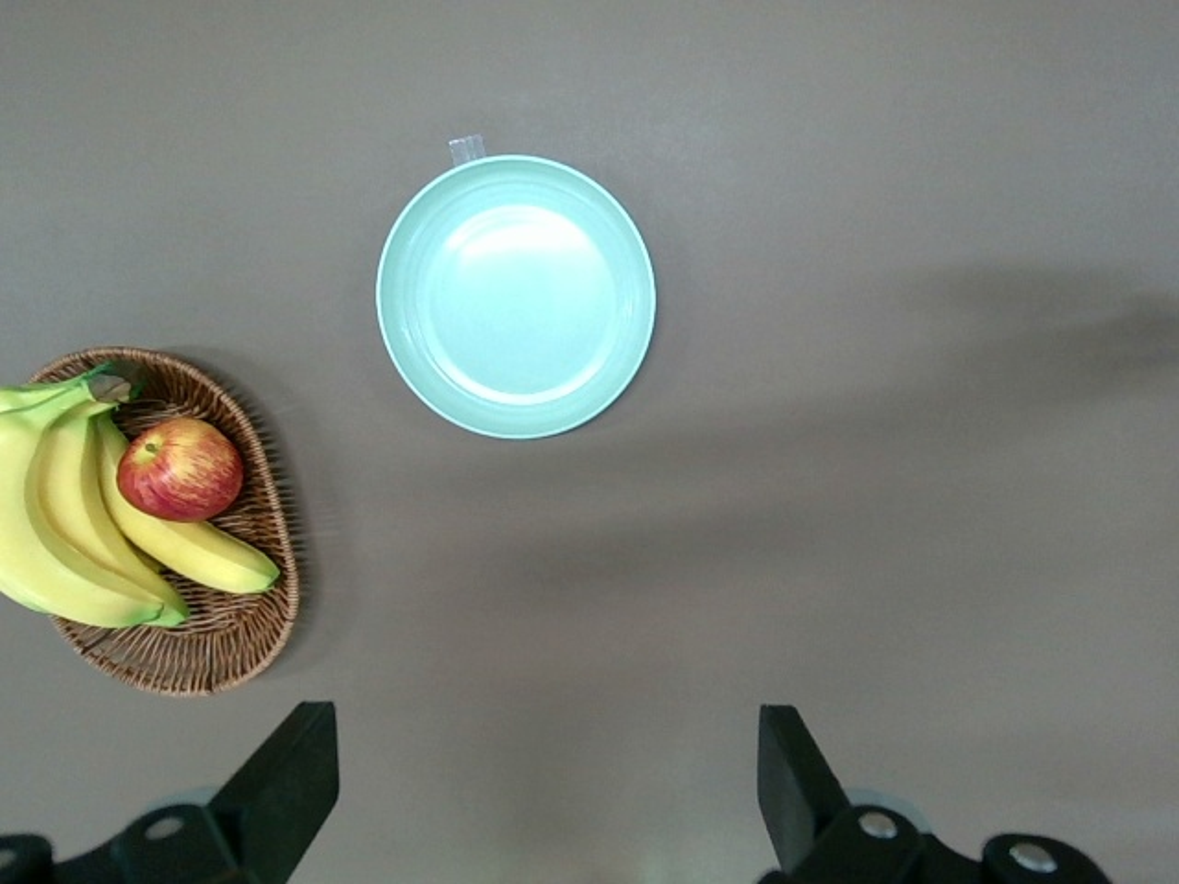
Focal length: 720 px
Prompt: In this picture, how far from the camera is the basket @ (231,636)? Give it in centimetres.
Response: That's 57.4 cm.

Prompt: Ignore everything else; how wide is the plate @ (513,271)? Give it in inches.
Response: Just about 7.7 in.

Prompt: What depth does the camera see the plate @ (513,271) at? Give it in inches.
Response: That's 20.3 in.

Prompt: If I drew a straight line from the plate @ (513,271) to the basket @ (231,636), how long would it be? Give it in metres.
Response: Straight line: 0.370 m.

